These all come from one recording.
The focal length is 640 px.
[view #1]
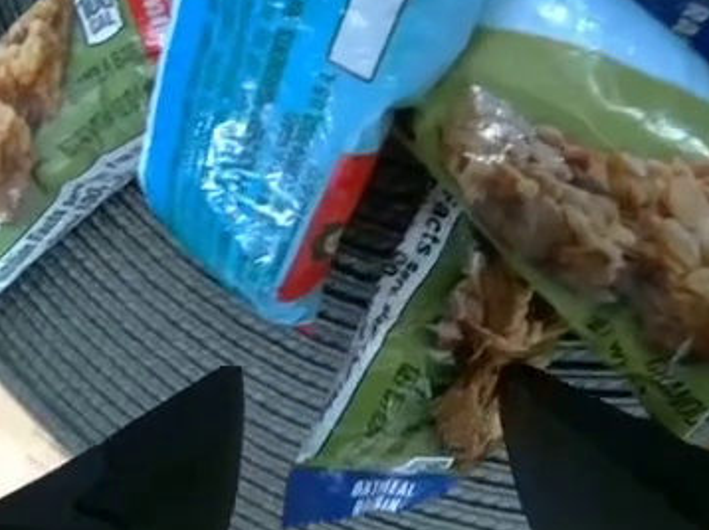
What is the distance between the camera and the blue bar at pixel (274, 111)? 3.4 inches
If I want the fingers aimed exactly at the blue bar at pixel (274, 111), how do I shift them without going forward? 0.6 inches left; 1.9 inches up
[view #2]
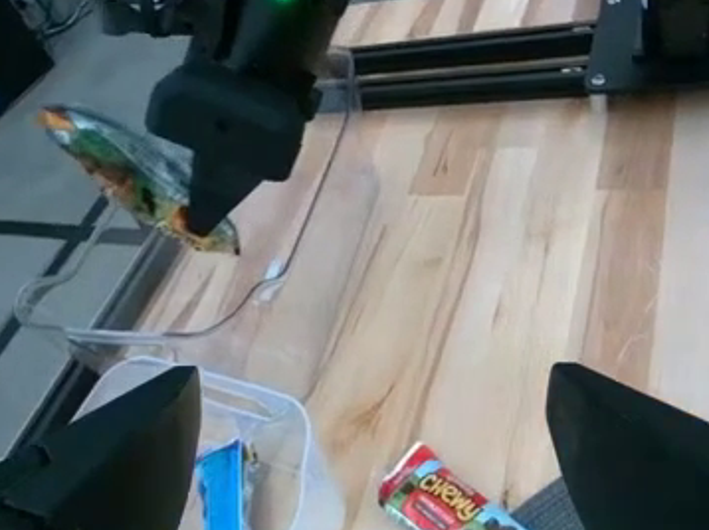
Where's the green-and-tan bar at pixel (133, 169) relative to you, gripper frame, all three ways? 4.1 inches left; 0.0 inches up; 8.8 inches forward
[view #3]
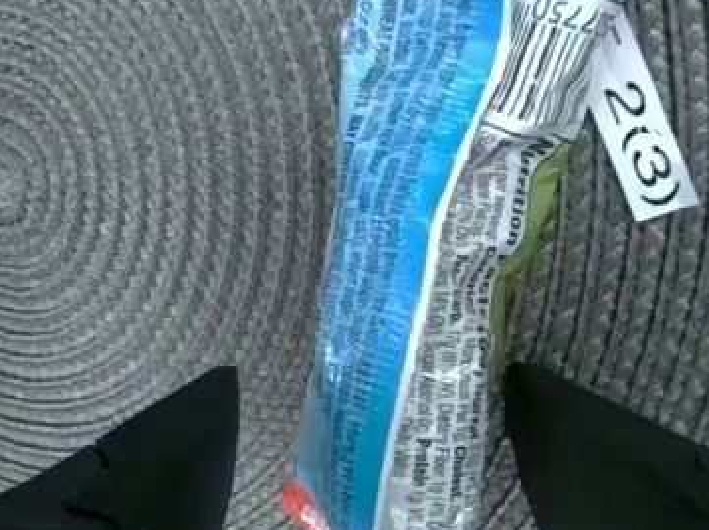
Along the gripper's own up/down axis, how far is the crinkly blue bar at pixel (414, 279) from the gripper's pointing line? 1.0 inches up
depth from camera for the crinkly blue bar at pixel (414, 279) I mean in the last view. 3.5 inches
